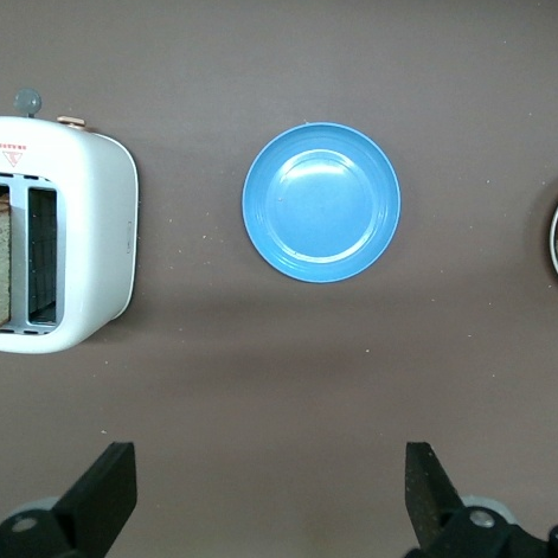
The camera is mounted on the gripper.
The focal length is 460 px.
| lateral correction for the toaster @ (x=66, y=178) | left |
| the toaster camera distance | 41 centimetres |
